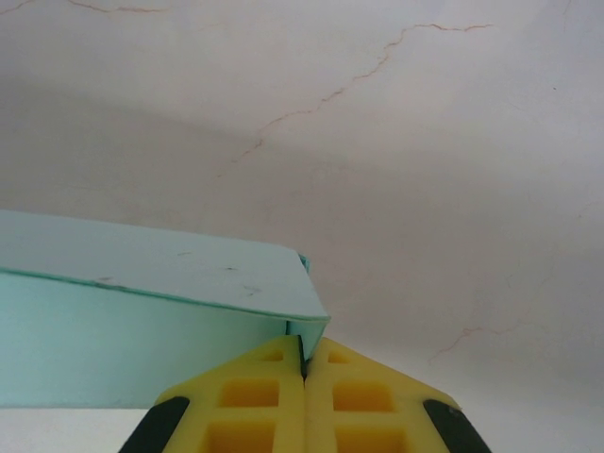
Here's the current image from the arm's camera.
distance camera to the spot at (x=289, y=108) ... 230 millimetres
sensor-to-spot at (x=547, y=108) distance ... 263 millimetres
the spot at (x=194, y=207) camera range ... 205 millimetres
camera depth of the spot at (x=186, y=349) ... 90 millimetres
